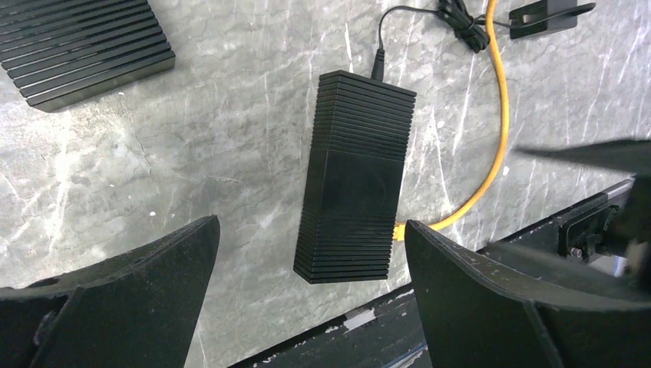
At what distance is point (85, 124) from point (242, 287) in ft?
0.44

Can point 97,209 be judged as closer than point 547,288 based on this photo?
No

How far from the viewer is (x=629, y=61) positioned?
0.43 m

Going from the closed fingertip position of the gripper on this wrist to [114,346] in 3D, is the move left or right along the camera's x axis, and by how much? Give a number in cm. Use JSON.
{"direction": "left", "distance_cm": 4.3}

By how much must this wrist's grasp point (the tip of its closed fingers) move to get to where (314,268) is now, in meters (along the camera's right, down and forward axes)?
(-0.001, 0.037, 0.068)

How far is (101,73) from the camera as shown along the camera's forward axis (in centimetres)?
15.2

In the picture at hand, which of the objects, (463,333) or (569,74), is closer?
(463,333)

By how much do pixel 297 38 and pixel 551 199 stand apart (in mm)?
352

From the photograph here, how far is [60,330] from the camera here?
6.1 cm

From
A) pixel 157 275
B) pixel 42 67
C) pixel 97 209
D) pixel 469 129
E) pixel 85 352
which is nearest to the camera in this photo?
pixel 85 352

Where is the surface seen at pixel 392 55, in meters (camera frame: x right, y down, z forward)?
(0.053, -0.101, 0.256)

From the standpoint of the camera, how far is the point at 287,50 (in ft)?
0.71

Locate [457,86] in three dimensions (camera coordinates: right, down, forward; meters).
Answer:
(0.118, -0.089, 0.293)

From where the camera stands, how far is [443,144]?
0.29 metres

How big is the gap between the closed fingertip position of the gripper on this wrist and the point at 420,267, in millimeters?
50

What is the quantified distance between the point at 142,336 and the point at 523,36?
36.6 cm

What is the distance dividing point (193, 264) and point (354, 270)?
13.5 cm

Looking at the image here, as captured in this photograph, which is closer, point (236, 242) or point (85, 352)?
point (85, 352)

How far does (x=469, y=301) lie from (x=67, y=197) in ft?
0.64

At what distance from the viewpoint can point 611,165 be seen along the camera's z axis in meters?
0.17

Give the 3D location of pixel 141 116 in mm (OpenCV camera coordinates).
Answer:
(-102, -39, 184)

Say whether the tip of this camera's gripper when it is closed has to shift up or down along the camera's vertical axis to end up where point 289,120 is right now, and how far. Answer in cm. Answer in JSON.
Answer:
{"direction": "up", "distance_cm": 6.2}

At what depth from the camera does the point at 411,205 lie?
0.940 feet

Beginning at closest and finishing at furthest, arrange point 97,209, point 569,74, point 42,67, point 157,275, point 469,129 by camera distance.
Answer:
point 157,275 → point 42,67 → point 97,209 → point 469,129 → point 569,74

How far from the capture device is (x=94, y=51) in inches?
5.87

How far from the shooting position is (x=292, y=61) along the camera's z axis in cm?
22.0

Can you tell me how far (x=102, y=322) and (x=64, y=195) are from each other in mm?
135
